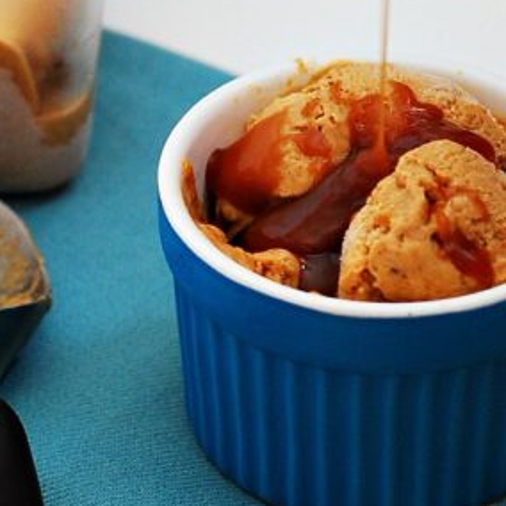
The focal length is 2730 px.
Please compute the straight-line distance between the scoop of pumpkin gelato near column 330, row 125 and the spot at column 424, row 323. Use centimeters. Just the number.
6.0
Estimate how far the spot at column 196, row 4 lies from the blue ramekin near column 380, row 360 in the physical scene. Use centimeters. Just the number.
23.5
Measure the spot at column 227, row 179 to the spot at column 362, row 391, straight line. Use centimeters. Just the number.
5.9
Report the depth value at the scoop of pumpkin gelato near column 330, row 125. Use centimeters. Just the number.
57.4
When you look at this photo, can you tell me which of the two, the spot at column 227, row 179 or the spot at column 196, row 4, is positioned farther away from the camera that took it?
spot at column 196, row 4
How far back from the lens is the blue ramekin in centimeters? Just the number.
53.7
